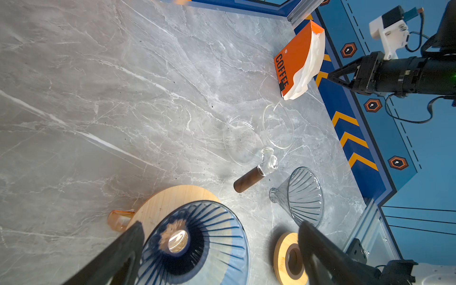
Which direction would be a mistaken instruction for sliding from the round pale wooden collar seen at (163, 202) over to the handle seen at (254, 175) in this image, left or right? Left
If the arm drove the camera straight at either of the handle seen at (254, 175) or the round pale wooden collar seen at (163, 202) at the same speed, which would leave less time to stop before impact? The round pale wooden collar
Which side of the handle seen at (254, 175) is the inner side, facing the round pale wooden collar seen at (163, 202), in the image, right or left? Left
